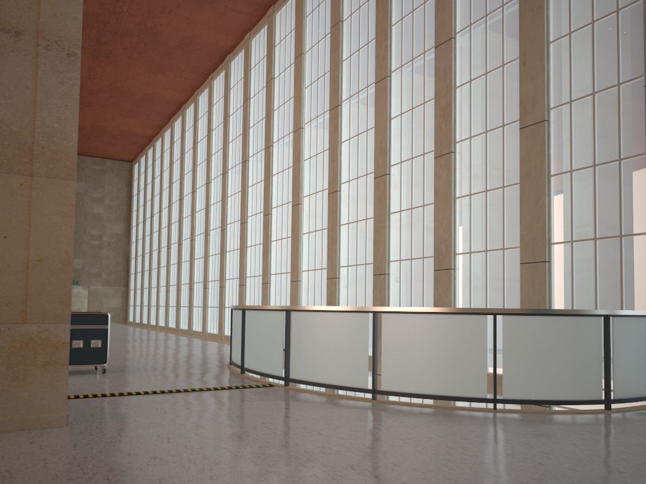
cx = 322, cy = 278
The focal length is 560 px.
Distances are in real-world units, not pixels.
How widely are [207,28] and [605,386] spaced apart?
29106 mm

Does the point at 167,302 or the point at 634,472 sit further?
the point at 167,302

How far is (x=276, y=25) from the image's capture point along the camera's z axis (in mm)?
28715

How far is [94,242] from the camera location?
193ft

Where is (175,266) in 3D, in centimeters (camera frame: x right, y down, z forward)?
(-1162, -97, 4404)

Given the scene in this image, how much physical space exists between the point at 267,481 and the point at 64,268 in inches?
179

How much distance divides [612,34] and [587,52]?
65 cm

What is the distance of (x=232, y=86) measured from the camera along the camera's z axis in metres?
34.2

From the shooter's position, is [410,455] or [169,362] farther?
[169,362]

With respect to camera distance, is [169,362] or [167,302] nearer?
[169,362]

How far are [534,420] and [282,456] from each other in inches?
178

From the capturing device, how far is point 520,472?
5.97 m

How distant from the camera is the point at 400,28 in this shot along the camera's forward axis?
63.7 ft

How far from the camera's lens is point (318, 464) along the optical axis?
6.17 meters

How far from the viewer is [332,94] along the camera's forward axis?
2304 centimetres

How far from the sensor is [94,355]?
1386 centimetres

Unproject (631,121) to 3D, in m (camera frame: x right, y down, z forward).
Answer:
(6.63, -3.37, 12.01)

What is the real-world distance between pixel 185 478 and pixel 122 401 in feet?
16.4

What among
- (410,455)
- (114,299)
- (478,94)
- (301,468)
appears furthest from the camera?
(114,299)

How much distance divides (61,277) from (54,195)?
3.88 feet

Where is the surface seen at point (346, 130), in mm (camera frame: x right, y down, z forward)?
(943, -5899, 22259)

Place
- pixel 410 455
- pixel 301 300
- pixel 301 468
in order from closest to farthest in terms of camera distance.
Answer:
1. pixel 301 468
2. pixel 410 455
3. pixel 301 300

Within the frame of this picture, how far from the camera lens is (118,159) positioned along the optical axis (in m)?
59.6
